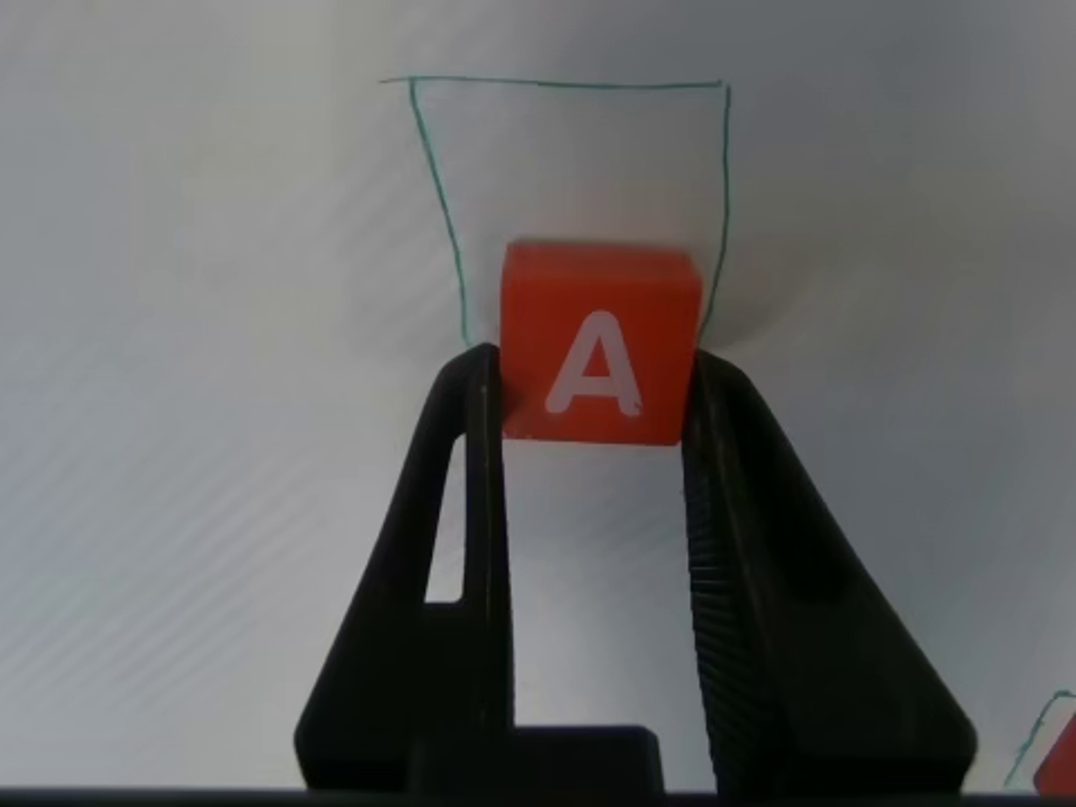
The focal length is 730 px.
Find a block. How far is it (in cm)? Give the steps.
Pixel: (599, 299)
Edges: (593, 440), (603, 245)
Size in the image = √((603 - 593)² + (440 - 245)²) = 195 px
Physical size ≈ 3.1 cm
Distance from the camera = focal length · physical size / size in the image = 730 · 3.1 / 195 = 11.6 cm
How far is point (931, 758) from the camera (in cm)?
6.3
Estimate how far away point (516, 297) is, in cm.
10.7
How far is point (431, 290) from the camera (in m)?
0.127
